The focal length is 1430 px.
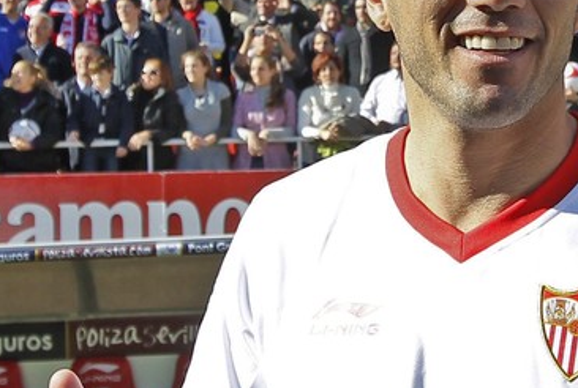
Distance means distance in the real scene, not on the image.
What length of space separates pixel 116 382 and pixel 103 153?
2855 millimetres

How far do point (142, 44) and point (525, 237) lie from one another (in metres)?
9.29

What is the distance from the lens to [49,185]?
9368mm

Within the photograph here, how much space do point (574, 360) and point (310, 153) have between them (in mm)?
8304

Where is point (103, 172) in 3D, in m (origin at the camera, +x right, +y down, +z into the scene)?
(-1.25, -0.14, 9.71)

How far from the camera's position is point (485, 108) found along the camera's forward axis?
6.65ft

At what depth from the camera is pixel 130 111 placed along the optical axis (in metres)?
10.3

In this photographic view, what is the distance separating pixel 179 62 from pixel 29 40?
122cm

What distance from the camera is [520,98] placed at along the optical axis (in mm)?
2017

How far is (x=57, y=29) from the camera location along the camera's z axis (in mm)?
12523

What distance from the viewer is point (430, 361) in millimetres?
1972

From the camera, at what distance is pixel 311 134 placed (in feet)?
32.4

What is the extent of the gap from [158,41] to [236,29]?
162 centimetres

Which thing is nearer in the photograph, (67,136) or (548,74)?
(548,74)

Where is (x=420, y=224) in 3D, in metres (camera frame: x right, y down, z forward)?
(0.19, 0.05, 2.10)

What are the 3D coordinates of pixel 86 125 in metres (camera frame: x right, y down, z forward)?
(-1.44, -0.49, 10.26)

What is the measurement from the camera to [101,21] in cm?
1240

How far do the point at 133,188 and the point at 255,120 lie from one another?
1251 mm

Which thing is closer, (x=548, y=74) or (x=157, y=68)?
(x=548, y=74)

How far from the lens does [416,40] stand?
2.08 metres

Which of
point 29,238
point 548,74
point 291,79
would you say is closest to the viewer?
point 548,74

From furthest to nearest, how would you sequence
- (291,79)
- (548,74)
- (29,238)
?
1. (291,79)
2. (29,238)
3. (548,74)
